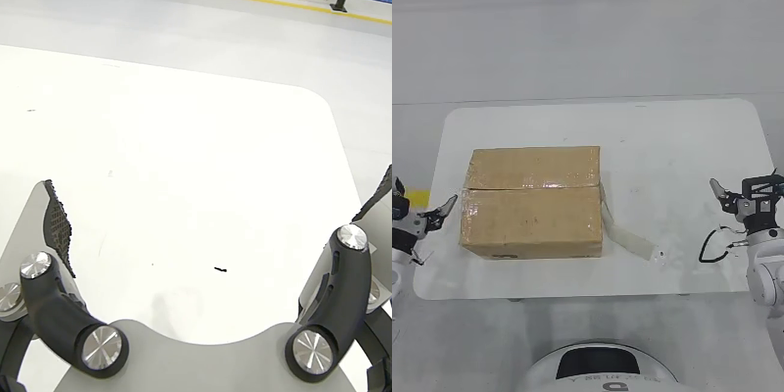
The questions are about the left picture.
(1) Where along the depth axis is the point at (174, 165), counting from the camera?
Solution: 359 millimetres
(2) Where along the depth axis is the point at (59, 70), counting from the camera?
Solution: 446 millimetres
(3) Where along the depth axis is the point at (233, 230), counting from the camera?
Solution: 315 millimetres
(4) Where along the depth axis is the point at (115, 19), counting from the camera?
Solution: 1844 millimetres
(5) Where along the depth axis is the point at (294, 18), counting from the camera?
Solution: 2074 millimetres
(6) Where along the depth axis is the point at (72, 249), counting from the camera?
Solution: 296 millimetres
